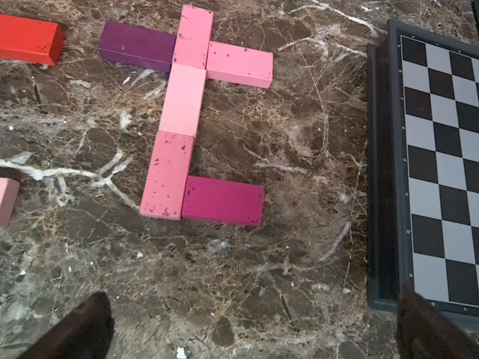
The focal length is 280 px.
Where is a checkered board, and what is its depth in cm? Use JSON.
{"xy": [459, 212], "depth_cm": 23.4}
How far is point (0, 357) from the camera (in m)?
0.17
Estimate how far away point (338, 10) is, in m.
0.33
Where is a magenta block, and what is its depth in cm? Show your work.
Pixel: (217, 200)
Edges: (184, 196), (262, 207)
Apparent span = √((262 − 184)² + (207 − 196)²) = 79 px
Real span ≈ 6.0 cm
Distance = focal length × real span ÷ apparent span = 280 × 6.0 ÷ 79 = 21.3 cm
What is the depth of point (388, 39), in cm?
27.7
